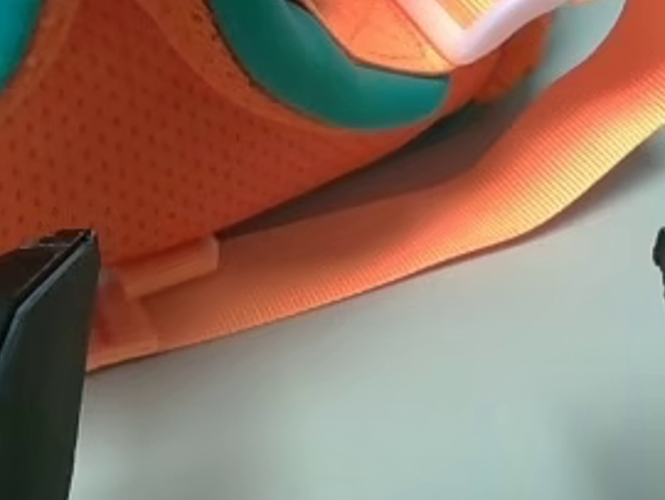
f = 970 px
Question: Estimate the camera's range to point x=400, y=168. Tell me briefly.
Answer: Maybe 241 millimetres.

Question: Does point x=577, y=208 or point x=119, y=195 sit farther from the camera? Tell me briefly.
Answer: Point x=577, y=208 is further.

Question: In three-dimensional space, how far apart are point x=203, y=358 and point x=400, y=168? Tell me briefly.
Answer: I get 78 millimetres.

Question: Give the depth of point x=203, y=358 relative to the camera. Tell me briefly.
Answer: 190 millimetres or so.

Question: Distance from point x=119, y=195 to point x=134, y=188? Tell me briefly.
Answer: Around 3 millimetres.

Question: Guess how far point x=134, y=188 is from the lens. Tell me briefly.
Answer: Estimated at 186 millimetres.

